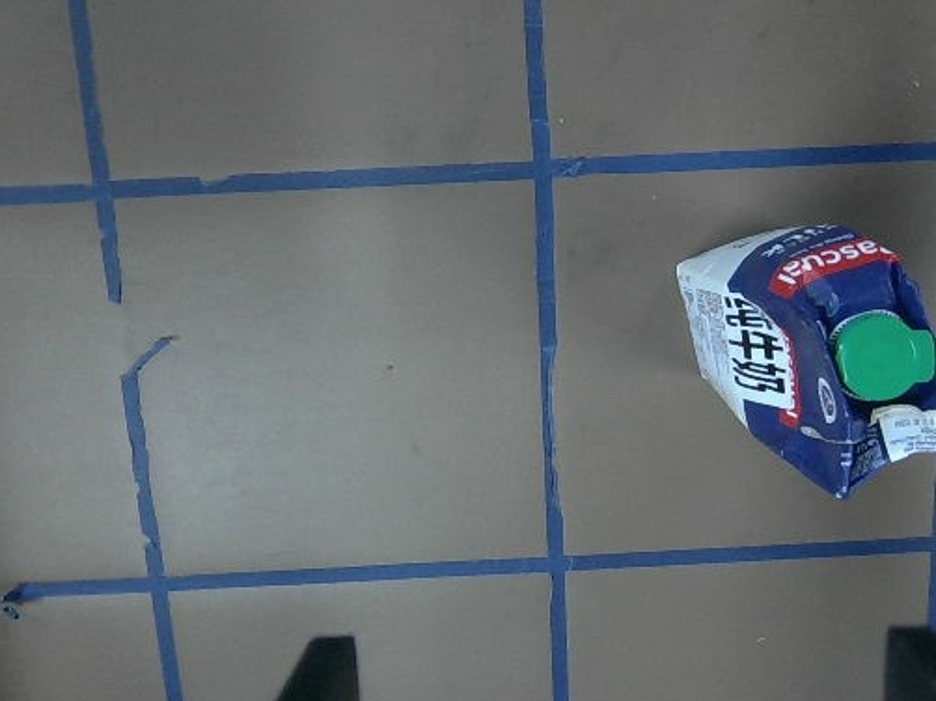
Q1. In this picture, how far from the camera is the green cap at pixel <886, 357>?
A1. 31.3cm.

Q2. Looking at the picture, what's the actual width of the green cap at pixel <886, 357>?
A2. 3.5cm.

